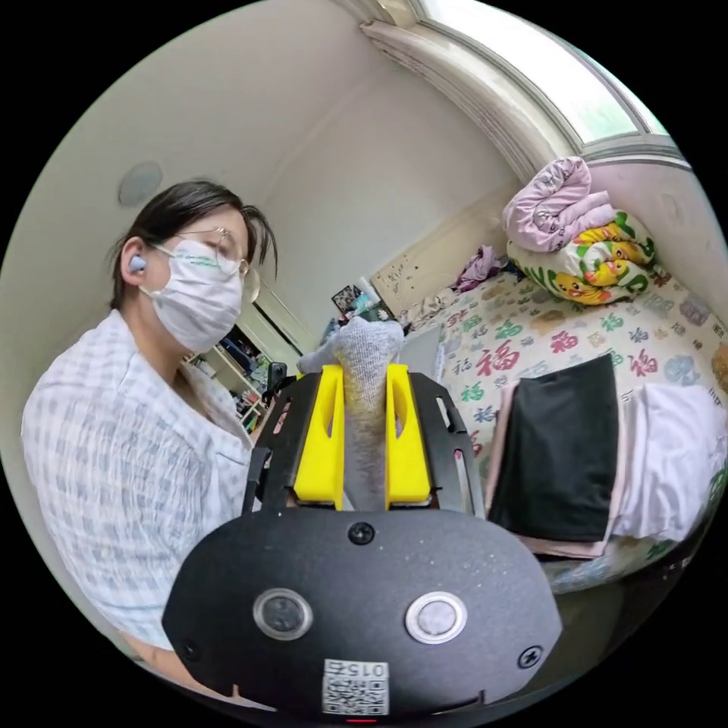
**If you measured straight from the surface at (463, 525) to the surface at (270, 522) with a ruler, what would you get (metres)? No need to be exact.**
0.05

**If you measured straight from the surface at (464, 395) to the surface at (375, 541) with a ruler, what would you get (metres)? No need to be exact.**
1.20

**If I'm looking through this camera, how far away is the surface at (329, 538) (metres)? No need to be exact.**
0.04

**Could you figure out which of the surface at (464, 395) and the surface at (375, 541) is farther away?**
surface at (464, 395)

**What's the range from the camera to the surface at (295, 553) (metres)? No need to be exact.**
0.04

